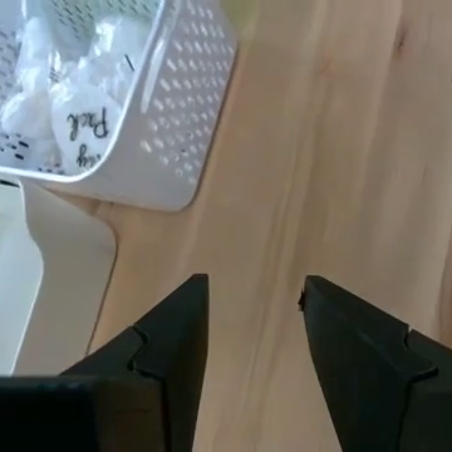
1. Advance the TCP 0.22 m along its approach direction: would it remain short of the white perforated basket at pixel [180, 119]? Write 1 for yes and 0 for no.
0
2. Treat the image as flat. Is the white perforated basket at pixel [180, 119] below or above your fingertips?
above
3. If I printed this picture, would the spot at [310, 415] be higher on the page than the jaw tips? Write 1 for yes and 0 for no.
0
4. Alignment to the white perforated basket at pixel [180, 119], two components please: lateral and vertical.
left 0.032 m, up 0.036 m
